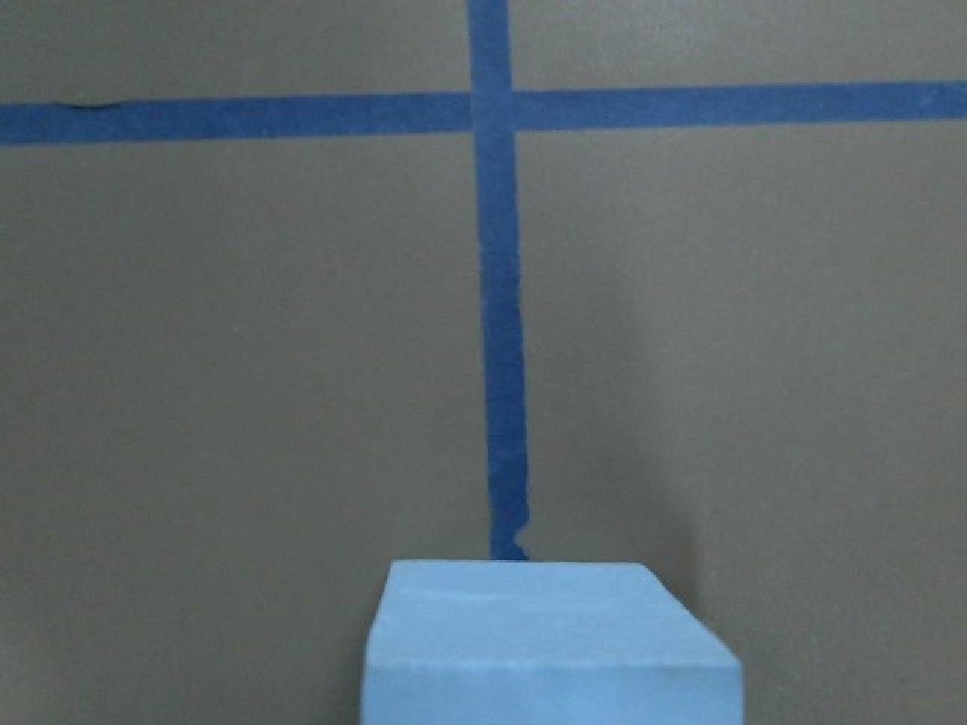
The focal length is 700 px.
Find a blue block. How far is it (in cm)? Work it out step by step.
Pixel: (478, 642)
Endpoints: (367, 642), (719, 642)
Size in the image = 719 - 367 = 352 px
Physical size: about 5.7 cm
Distance from the camera = focal length * physical size / size in the image = 700 * 5.7 / 352 = 11.3 cm
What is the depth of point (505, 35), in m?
0.17
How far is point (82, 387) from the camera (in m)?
0.17
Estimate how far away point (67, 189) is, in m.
0.17
